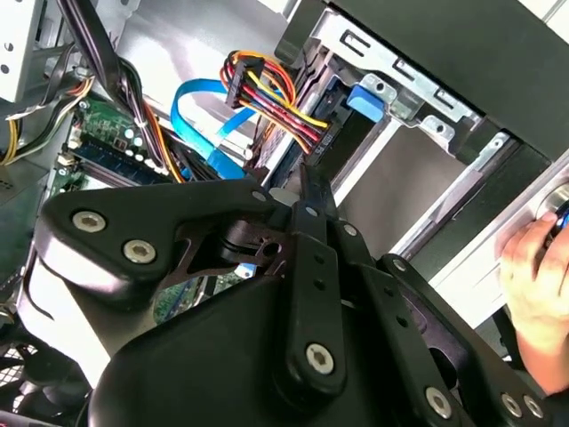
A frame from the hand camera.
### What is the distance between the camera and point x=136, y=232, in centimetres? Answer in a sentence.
The distance between the lens and point x=136, y=232 is 7.7 centimetres.

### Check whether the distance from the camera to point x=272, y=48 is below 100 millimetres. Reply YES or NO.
NO

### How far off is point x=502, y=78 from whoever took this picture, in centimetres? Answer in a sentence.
Point x=502, y=78 sits 13.8 centimetres from the camera.

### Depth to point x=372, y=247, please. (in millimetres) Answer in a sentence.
In this image, the depth of point x=372, y=247 is roughly 253 millimetres.

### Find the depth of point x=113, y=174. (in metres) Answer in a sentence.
From where the picture was taken, point x=113, y=174 is about 0.303 metres away.

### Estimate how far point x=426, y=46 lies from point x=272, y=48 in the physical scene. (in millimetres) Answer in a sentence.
The actual distance between point x=272, y=48 and point x=426, y=46 is close to 186 millimetres.

